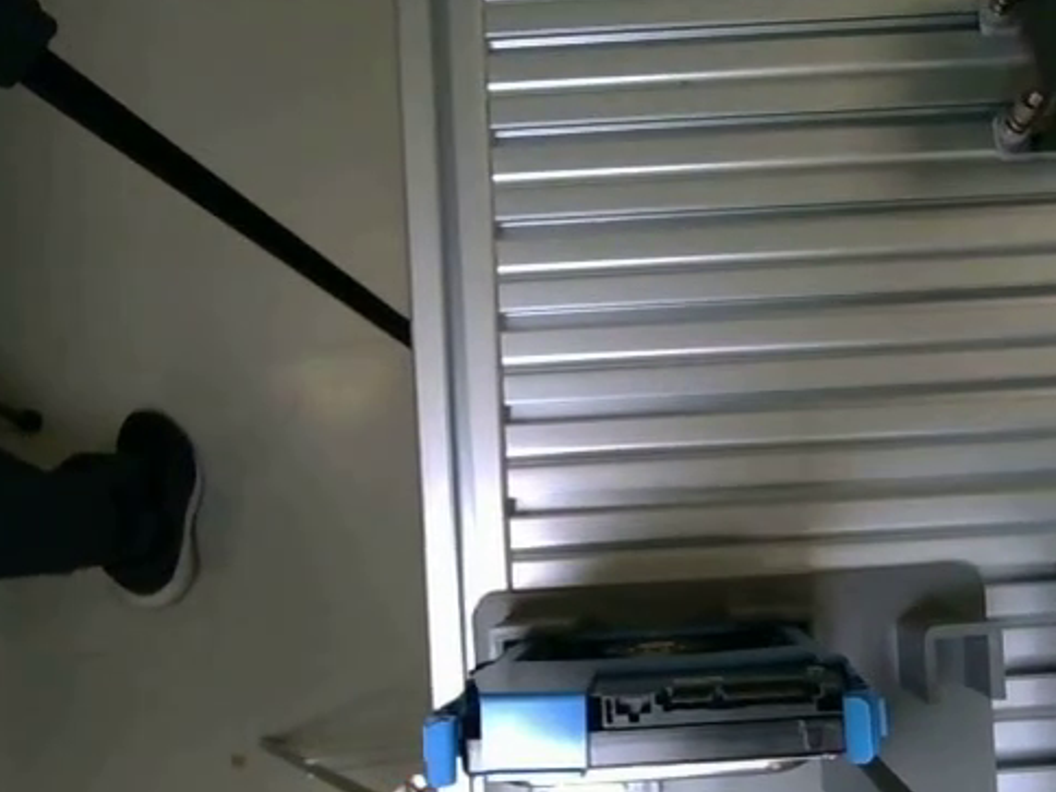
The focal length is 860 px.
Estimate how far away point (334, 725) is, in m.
1.208
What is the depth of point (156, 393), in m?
1.222
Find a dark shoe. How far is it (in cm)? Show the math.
Location: (153, 441)
Opposite edges: (147, 604), (165, 415)
Size in the image = √((165 - 147)² + (604 - 415)²) = 190 px
True size ≈ 26.2 cm
Distance from the camera = focal length · true size / size in the image = 860 · 26.2 / 190 = 118.6 cm
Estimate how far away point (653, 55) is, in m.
0.369
